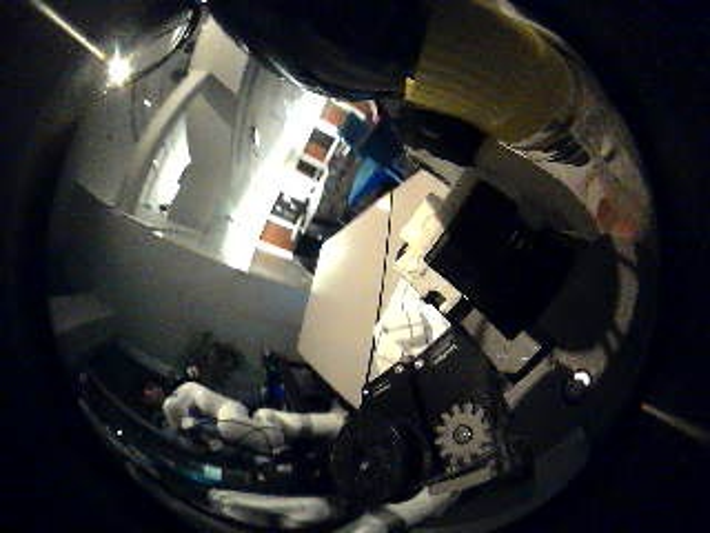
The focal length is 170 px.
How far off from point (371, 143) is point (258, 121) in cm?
393.7

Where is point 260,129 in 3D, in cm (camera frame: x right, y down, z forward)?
(-248.5, -361.1, 338.7)

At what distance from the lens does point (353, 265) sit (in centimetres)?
78.5

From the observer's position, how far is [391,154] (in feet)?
4.795

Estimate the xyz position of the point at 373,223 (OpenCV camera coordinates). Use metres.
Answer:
(0.098, -0.184, 0.756)

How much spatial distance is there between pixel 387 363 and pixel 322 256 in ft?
3.762

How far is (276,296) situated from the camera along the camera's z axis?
81.77 inches

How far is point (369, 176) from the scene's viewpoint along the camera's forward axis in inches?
69.75

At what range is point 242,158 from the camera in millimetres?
3540

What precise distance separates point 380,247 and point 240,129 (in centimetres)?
452.0

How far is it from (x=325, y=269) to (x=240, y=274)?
1.402m

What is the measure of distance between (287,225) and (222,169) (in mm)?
3917

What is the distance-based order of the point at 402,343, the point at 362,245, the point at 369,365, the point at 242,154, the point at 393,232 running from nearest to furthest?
the point at 402,343
the point at 369,365
the point at 393,232
the point at 362,245
the point at 242,154

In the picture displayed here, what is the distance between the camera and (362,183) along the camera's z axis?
1.901 m

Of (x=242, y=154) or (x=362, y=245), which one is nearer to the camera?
(x=362, y=245)

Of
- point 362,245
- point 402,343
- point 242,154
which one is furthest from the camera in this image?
point 242,154

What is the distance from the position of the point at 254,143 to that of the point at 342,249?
15.719 ft

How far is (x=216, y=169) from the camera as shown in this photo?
2.996 metres

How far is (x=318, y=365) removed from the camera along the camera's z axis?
0.735 metres

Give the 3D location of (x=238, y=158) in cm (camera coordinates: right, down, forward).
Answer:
(-297.1, -272.5, 337.2)

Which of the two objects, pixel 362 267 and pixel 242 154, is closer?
pixel 362 267

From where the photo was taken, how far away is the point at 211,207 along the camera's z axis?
3.510 m
